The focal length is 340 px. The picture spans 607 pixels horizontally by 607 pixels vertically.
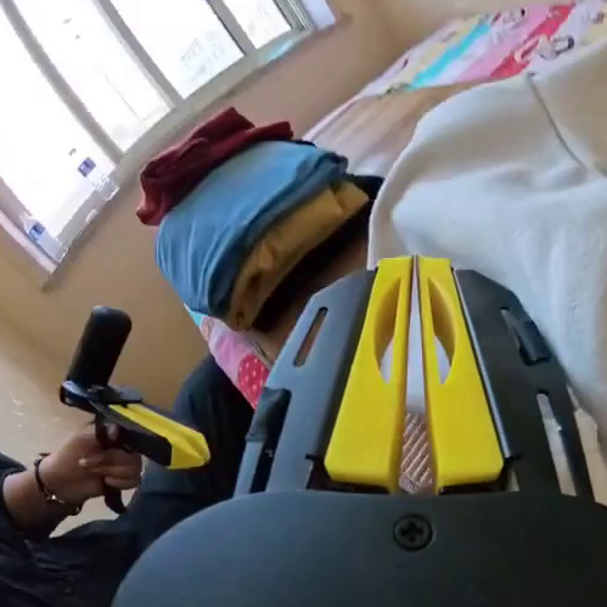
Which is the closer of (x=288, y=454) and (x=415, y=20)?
(x=288, y=454)

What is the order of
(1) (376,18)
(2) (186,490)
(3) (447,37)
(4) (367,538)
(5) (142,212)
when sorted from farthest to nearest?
(1) (376,18)
(3) (447,37)
(5) (142,212)
(2) (186,490)
(4) (367,538)

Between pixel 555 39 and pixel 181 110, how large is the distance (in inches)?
65.65

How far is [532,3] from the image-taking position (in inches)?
36.81

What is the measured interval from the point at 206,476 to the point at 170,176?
0.553m

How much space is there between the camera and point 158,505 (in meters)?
0.526

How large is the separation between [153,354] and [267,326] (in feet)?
4.483

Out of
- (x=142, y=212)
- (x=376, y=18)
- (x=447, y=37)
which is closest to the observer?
(x=142, y=212)

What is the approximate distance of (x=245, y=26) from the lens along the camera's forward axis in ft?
5.228

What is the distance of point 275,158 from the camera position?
62.3 centimetres

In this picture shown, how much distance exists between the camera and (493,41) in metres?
0.895

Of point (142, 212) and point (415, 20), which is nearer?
point (142, 212)

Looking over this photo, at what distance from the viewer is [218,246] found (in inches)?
20.99

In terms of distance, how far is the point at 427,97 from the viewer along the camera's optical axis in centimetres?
86.7

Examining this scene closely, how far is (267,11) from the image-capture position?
1597 mm

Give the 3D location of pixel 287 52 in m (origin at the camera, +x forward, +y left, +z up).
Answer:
(1.593, 0.174, 1.330)

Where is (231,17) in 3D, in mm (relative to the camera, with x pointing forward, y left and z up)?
(1530, 522, 1526)

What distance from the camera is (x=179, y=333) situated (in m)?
1.785

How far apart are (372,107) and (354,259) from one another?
792 mm

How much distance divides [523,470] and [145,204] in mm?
844

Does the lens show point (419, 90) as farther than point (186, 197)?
Yes

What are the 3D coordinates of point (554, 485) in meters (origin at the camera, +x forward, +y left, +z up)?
(0.048, -0.043, -0.036)

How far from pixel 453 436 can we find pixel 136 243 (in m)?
1.759
